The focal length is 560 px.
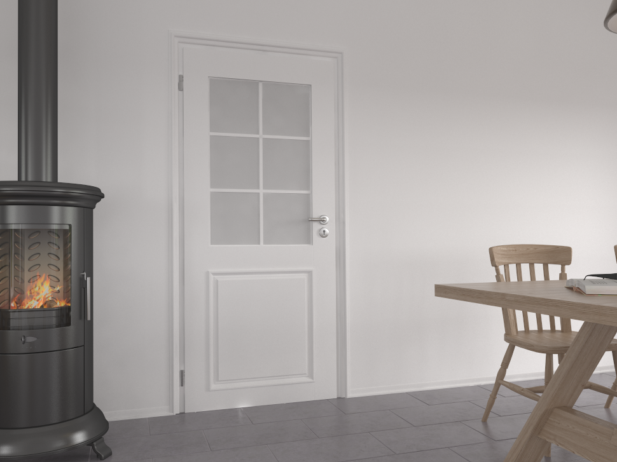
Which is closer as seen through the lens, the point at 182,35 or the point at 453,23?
the point at 182,35

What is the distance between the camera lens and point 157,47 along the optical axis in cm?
307

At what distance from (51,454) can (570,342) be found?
2275 millimetres

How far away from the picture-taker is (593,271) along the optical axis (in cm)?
391

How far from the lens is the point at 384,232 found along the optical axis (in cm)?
344

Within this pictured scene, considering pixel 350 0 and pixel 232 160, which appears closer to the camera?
pixel 232 160

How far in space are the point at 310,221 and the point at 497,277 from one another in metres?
1.10

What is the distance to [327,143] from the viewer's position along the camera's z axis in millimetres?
3351

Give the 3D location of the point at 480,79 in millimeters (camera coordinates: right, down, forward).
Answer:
(1121, -991, 3672)

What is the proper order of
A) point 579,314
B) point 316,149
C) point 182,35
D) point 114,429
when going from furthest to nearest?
point 316,149 > point 182,35 > point 114,429 > point 579,314

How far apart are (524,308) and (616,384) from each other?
5.80ft

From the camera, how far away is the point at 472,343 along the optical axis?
11.8 ft

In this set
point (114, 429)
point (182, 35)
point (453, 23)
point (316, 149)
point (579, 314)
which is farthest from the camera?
point (453, 23)

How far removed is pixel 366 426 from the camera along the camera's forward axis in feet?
9.22

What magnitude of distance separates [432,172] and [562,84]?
1.20 metres

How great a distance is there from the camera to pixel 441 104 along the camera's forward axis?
3579 mm

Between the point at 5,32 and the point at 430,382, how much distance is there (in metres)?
3.07

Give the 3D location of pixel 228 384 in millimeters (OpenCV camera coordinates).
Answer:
(-445, 858, 3144)

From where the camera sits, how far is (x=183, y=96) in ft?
10.2

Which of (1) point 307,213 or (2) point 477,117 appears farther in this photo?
(2) point 477,117

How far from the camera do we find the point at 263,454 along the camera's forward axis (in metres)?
2.44

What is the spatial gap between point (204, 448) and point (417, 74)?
249 cm

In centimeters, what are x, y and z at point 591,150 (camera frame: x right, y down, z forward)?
(197, -56, 393)
